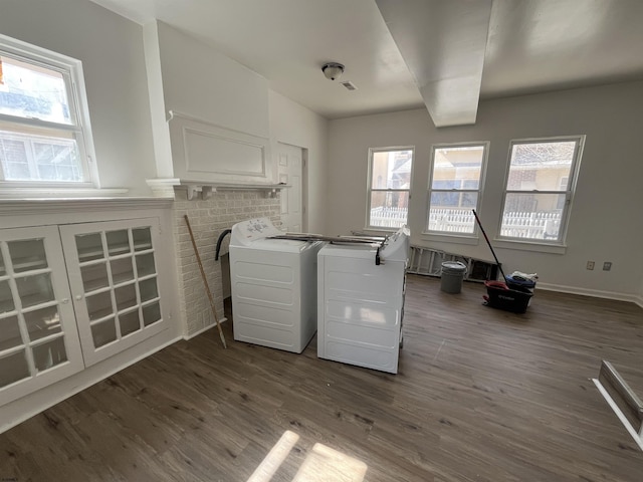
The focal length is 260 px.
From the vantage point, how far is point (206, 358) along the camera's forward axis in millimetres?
2236

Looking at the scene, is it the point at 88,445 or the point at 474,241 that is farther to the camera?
the point at 474,241

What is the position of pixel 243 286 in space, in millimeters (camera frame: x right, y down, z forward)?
(-722, 424, 2389)

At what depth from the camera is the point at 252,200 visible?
3.24 m

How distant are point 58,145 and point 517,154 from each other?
209 inches

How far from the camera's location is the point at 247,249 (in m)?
2.29

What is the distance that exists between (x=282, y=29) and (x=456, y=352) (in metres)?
3.24

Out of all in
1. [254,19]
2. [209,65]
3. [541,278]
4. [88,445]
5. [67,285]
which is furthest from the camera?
[541,278]

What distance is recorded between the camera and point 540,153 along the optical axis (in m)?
3.74

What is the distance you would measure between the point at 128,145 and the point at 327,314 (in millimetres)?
2253

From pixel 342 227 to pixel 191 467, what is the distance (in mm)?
4376

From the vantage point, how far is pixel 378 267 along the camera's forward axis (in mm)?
1932

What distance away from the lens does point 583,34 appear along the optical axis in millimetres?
2141

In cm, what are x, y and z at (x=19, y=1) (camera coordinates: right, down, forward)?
(-191, -151, 163)

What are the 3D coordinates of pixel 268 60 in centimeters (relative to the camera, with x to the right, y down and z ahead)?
(-56, -192, 275)

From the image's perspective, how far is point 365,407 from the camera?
5.72 ft

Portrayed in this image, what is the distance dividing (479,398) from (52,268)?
3032 mm

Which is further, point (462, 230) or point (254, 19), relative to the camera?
point (462, 230)

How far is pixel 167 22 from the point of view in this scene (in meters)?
2.17

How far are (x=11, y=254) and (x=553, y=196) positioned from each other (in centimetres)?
570

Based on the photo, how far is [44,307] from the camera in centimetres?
167

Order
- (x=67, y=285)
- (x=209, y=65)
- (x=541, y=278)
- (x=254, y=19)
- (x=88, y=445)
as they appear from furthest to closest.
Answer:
(x=541, y=278) > (x=209, y=65) > (x=254, y=19) > (x=67, y=285) > (x=88, y=445)

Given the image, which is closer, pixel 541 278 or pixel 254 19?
pixel 254 19
